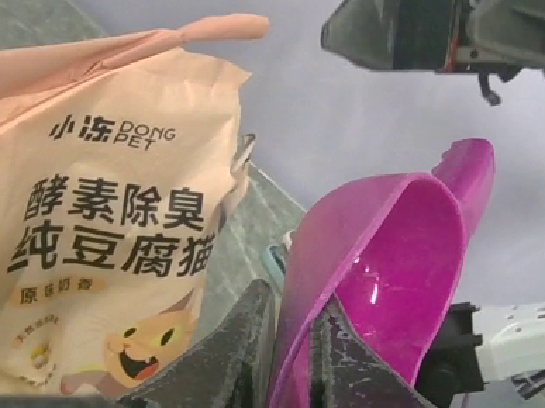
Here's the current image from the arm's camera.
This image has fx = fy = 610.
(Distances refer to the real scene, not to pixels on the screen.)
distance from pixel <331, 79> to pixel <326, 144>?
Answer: 93 mm
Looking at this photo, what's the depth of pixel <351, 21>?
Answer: 354 mm
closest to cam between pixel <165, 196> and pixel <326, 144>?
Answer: pixel <165, 196>
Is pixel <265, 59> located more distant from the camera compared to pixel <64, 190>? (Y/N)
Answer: Y
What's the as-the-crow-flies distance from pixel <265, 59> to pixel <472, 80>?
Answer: 273 mm
